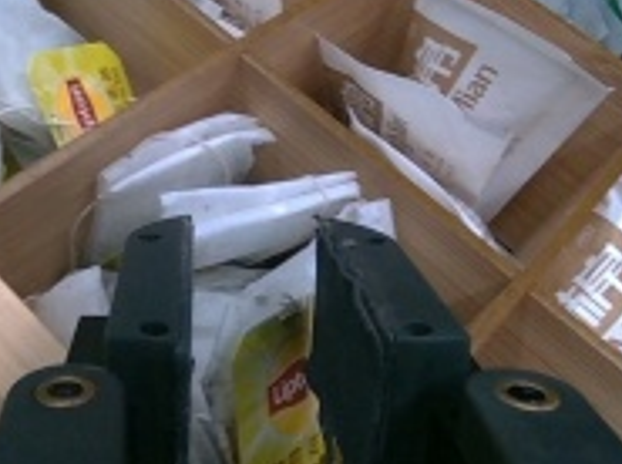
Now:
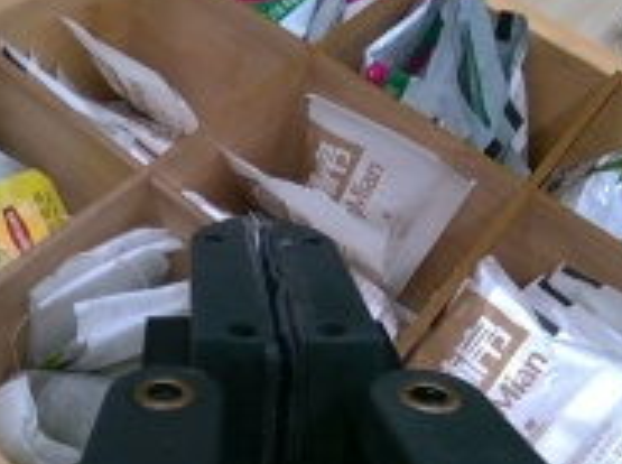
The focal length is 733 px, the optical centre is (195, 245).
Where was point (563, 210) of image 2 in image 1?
out of view
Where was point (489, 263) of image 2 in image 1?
[621, 184]
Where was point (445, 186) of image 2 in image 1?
[571, 95]
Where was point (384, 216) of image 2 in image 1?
[494, 126]
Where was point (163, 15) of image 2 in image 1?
out of view
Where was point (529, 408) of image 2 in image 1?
out of view
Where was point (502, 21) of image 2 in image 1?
out of view
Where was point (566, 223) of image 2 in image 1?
out of view
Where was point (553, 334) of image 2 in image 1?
out of view
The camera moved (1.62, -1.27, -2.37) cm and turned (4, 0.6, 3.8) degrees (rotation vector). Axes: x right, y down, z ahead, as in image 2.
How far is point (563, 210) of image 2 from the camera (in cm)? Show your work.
Match in image 1: out of view, so can't triangulate
Depth ≈ 18.4 cm
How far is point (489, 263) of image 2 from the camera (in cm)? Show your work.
Match in image 1: (621, 184)
Lens distortion: small
Corrected for the turn = (621, 184) rotated by (-4, -0.6, -3.8) degrees = (606, 208)
Shift in x = 606 - 489 = 117 px
Pixels from centre = 606 - 195 = 411 px
Depth = (focal length · move right - pixels from centre · move ahead) / shift = (733 · 1.62 - 411 · (-2.37)) / 117 = (1187.46 - (-974.07)) / 117 = 2161.53 / 117 = 18.5 cm
